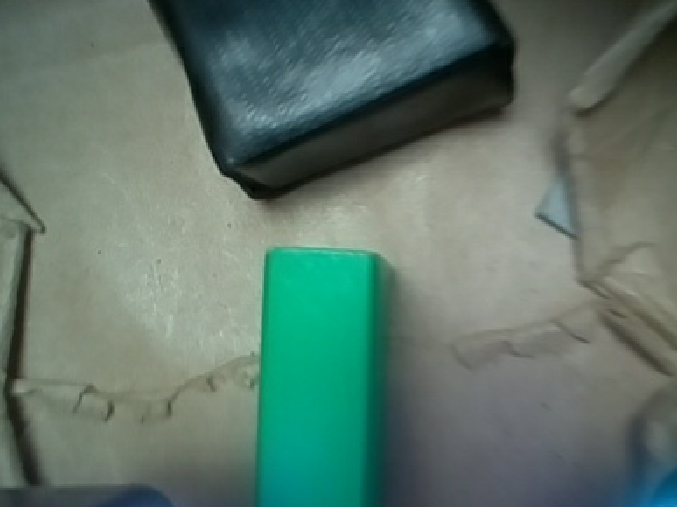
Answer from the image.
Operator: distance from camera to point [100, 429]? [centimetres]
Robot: 10.3
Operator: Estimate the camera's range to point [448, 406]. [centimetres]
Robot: 9.7
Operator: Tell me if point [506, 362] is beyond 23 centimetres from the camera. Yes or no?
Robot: no
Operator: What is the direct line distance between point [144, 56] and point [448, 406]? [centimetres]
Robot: 8.3
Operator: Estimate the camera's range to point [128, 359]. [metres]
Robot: 0.104
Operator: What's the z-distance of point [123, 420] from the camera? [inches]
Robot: 4.1
